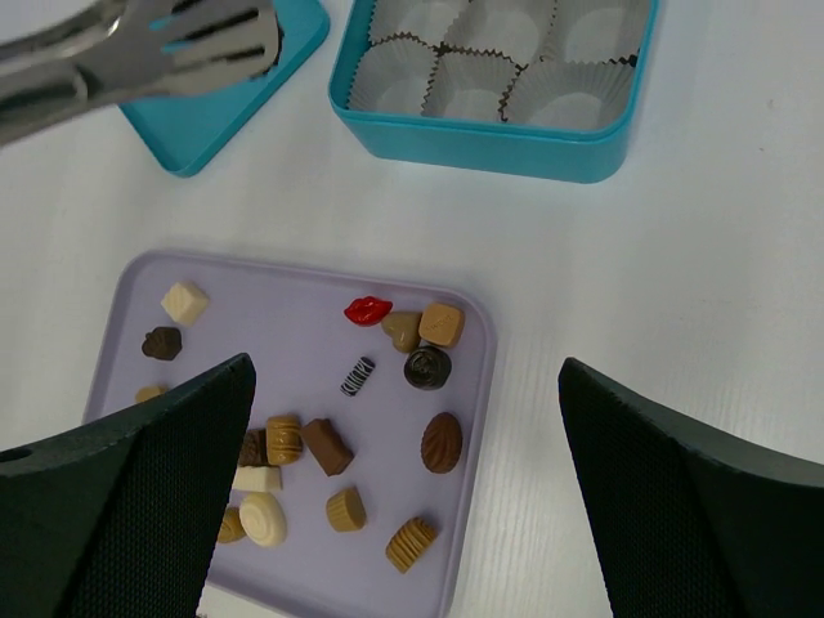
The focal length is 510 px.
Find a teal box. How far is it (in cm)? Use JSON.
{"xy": [477, 143], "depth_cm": 30.7}
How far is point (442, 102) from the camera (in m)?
0.35
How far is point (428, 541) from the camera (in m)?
0.29
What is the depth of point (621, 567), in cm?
10.6
